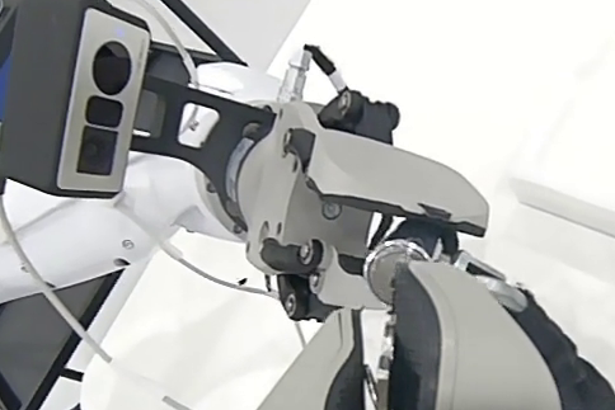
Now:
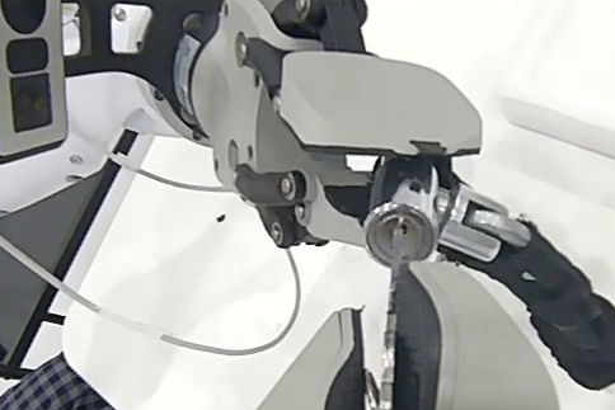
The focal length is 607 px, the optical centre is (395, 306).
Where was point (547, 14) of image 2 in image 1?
[555, 105]
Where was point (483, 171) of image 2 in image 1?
[487, 249]
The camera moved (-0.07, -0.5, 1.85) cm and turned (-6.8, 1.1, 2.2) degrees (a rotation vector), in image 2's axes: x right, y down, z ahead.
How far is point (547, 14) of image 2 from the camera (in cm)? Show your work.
Same point in image 1: (555, 105)
Lens distortion: too large to triangulate
Depth by eye ≈ 42.5 cm
